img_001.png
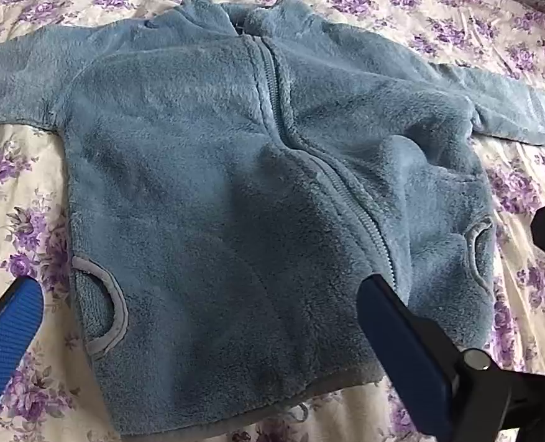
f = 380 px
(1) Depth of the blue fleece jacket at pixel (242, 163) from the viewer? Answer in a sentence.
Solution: The depth is 27.2 cm.
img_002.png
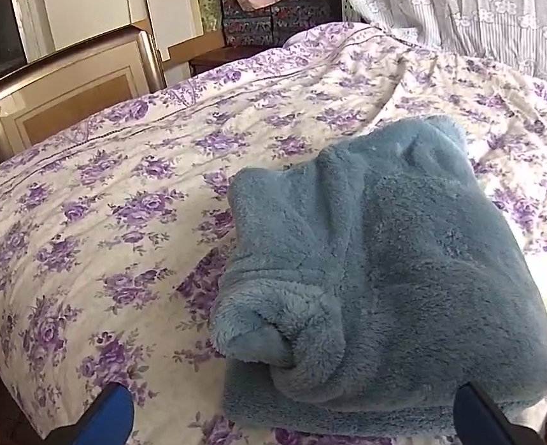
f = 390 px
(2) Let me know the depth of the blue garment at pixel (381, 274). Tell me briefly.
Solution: Approximately 19.8 cm.
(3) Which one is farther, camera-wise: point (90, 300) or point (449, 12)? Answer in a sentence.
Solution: Point (449, 12) is farther.
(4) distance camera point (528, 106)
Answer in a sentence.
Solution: The depth is 54.4 cm.
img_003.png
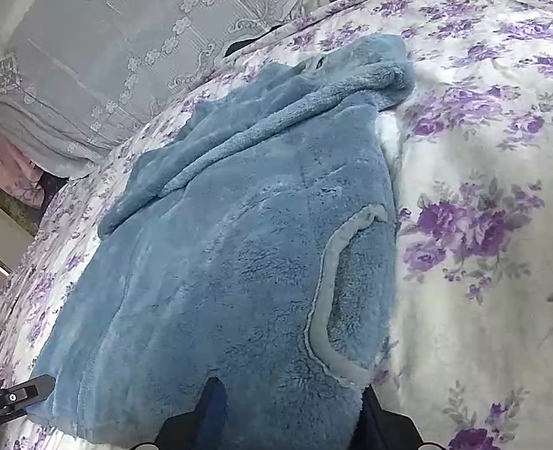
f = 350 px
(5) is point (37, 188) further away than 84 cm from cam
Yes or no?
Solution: Yes
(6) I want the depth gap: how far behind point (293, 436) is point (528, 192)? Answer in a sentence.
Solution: The gap is 2.1 cm.
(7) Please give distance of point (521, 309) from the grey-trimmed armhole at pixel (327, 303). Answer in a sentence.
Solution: It comes to 6.7 cm.
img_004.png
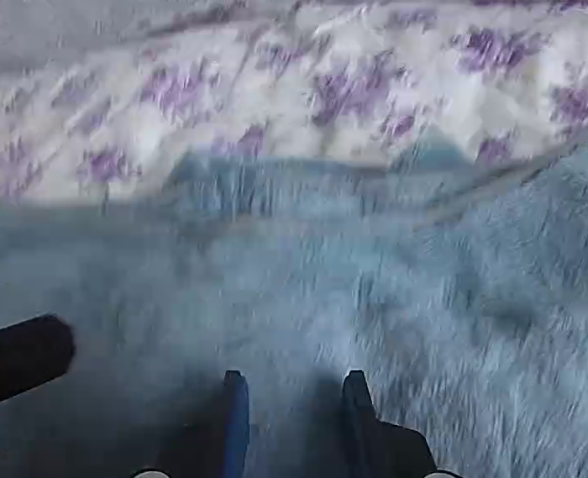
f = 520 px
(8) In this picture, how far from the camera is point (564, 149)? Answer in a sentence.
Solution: It's 16.4 cm away.
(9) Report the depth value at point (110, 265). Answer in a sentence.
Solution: The depth is 20.0 cm.
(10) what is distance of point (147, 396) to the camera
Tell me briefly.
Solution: 15.0 cm.
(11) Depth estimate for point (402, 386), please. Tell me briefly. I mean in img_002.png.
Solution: 15.0 cm from the camera.
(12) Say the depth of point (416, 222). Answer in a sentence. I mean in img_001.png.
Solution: I'd estimate 26.2 cm.
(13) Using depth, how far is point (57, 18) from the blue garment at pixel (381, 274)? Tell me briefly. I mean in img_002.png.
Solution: About 137.8 cm apart.
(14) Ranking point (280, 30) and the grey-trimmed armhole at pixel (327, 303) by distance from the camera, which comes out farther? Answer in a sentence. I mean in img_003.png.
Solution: Point (280, 30) is deeper.
